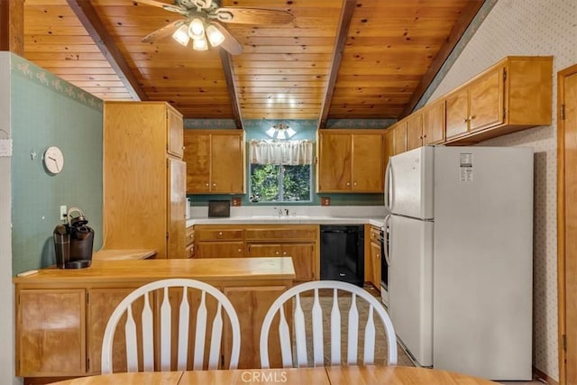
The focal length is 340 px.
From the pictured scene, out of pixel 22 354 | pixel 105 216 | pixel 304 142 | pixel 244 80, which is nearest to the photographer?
pixel 22 354

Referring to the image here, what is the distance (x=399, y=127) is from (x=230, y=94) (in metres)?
2.18

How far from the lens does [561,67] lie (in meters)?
2.22

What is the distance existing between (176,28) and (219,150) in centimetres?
251

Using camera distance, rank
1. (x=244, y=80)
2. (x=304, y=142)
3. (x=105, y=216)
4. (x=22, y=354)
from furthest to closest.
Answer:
(x=304, y=142)
(x=244, y=80)
(x=105, y=216)
(x=22, y=354)

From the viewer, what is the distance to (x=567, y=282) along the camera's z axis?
217 cm

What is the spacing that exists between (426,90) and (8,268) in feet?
14.7

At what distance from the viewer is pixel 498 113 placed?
238 cm

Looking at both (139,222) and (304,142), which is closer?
(139,222)

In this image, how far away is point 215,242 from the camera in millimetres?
4457

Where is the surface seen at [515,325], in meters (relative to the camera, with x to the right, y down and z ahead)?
(1.54, 0.90, 2.33)

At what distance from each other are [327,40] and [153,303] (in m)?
3.07

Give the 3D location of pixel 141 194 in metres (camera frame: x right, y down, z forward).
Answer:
(-1.30, 0.02, 3.05)

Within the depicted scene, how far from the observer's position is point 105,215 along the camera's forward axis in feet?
10.0

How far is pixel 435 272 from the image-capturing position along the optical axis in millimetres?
2361

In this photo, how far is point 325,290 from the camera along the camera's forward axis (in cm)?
436

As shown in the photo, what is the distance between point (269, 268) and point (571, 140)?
2.04 meters

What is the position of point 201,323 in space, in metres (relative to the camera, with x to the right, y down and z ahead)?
(-0.33, 0.49, 1.30)

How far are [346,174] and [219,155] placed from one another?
6.00 ft

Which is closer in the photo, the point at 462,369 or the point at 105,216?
the point at 462,369

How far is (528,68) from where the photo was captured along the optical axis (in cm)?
230

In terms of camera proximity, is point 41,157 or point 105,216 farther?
point 105,216

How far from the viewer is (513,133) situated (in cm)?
271
